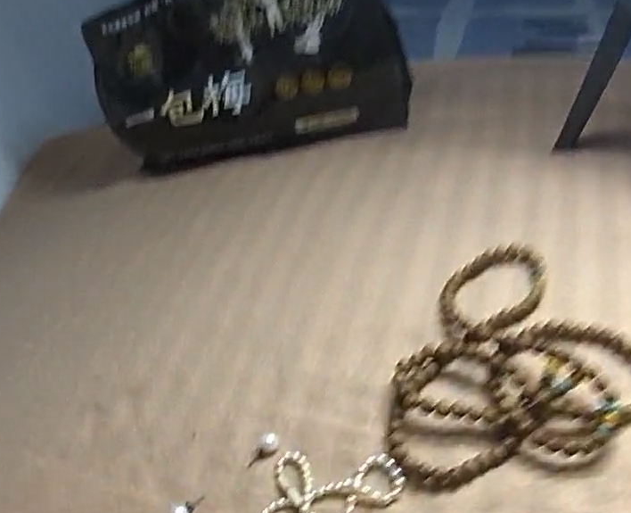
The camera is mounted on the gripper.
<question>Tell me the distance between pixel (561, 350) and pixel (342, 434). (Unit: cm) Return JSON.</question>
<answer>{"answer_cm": 10.0}</answer>
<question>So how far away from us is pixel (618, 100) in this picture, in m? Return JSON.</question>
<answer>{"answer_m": 0.347}</answer>
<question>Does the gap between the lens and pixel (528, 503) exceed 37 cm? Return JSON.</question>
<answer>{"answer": false}</answer>
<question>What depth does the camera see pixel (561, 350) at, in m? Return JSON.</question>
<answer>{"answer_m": 0.205}</answer>
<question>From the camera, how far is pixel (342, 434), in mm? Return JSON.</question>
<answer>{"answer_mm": 227}</answer>
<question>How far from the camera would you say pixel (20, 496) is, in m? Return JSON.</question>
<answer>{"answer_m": 0.268}</answer>
